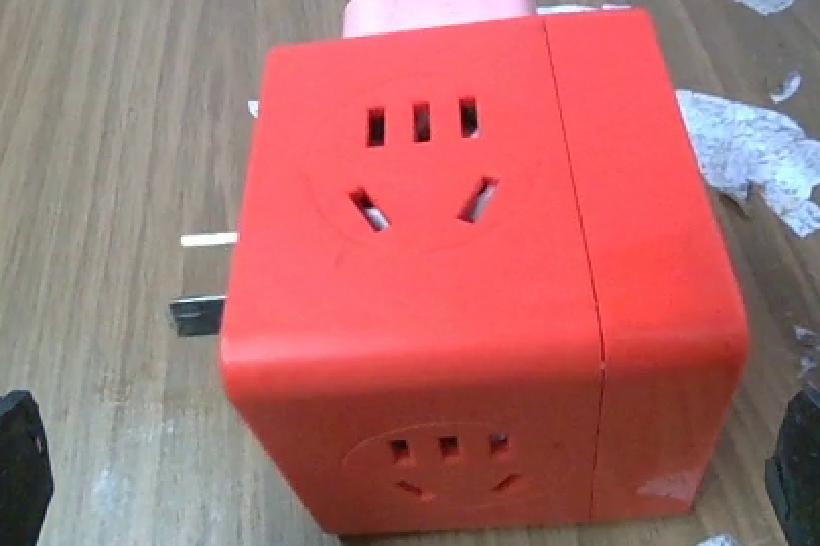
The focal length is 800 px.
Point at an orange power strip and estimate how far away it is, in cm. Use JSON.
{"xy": [488, 327], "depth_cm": 8.6}
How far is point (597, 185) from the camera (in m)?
0.10
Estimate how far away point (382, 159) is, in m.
0.10
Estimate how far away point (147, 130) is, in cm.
20.4
